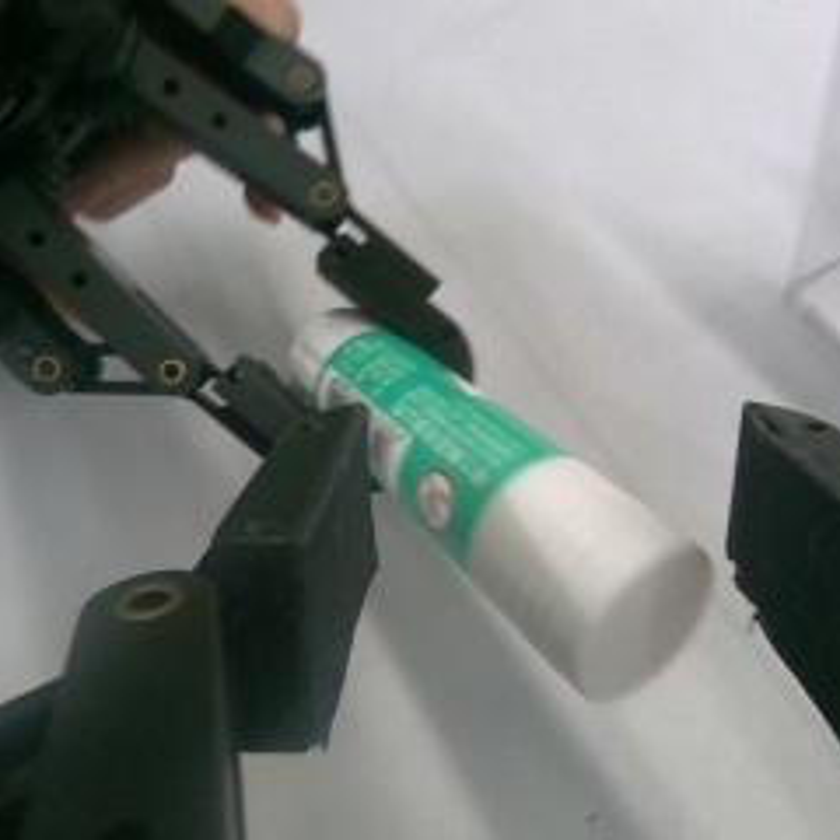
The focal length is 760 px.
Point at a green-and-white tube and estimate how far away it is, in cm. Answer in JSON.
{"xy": [572, 554], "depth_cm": 10.6}
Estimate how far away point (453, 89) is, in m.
0.336
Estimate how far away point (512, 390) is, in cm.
23.3
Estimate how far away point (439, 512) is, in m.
0.123
